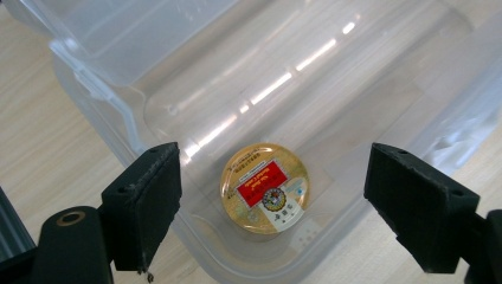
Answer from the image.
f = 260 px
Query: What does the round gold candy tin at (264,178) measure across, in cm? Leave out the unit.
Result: 6.6
